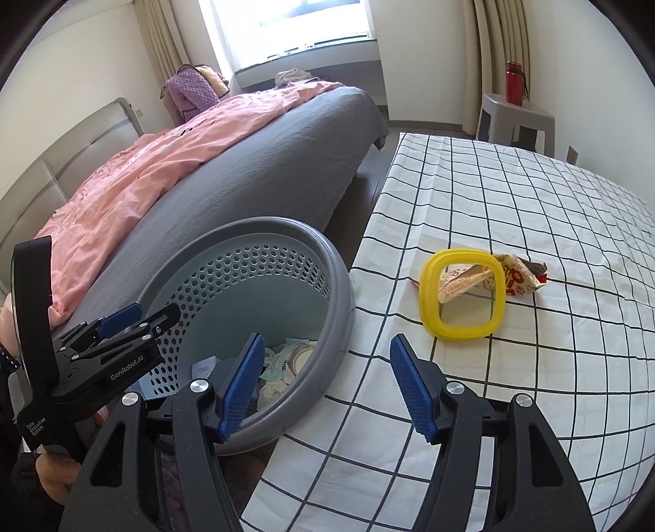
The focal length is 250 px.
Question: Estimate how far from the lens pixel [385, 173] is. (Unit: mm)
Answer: 1240 millimeters

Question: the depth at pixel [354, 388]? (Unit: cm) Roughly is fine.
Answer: 16 centimeters

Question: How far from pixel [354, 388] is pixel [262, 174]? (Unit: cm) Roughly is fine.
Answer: 42 centimeters

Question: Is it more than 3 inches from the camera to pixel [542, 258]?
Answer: yes

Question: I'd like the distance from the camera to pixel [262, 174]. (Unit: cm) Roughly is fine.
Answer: 44 centimeters

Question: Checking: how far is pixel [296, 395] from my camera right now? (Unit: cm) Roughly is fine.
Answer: 15 centimeters

